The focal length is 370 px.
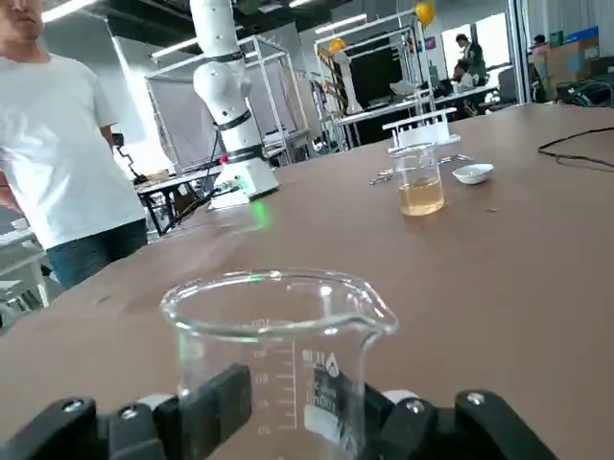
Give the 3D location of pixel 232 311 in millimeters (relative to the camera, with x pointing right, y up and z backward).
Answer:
(-25, -27, -124)

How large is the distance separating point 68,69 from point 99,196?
417mm

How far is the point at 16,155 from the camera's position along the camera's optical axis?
1.09 metres

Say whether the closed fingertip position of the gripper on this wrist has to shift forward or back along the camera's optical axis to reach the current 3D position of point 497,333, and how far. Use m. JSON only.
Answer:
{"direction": "forward", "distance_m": 0.125}

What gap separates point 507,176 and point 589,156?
13.6 centimetres

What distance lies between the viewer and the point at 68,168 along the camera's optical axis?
1.15 meters

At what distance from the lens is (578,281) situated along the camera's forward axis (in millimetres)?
313

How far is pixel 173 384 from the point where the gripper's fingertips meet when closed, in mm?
221

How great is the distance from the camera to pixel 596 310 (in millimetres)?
274

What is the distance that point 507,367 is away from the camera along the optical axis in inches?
9.72

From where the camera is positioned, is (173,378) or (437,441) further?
(173,378)

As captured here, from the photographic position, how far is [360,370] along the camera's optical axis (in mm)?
104

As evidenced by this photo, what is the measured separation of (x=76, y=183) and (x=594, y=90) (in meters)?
1.63

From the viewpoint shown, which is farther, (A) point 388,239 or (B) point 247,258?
(B) point 247,258

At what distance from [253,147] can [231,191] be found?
0.15 m

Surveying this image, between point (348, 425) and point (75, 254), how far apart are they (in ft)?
4.45

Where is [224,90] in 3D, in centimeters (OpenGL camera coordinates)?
(-22.7, 38.6, -101.1)

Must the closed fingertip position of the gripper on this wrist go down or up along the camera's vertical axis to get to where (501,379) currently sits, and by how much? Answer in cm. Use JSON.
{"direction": "down", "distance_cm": 4.1}

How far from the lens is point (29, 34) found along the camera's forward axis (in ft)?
3.58

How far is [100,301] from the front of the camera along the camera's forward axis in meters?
0.60

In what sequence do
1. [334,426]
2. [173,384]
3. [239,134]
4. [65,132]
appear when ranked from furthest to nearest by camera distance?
[65,132] > [239,134] > [173,384] > [334,426]

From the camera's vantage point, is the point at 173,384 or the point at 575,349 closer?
the point at 575,349

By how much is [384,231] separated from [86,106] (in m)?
1.15

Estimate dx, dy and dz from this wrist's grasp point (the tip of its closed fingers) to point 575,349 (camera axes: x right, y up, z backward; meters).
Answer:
(0.186, -0.024, -0.090)

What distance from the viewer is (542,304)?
0.976 ft

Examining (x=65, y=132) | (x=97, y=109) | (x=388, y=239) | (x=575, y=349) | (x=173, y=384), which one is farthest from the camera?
(x=97, y=109)

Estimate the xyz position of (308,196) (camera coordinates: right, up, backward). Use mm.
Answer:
(0, 89, -951)
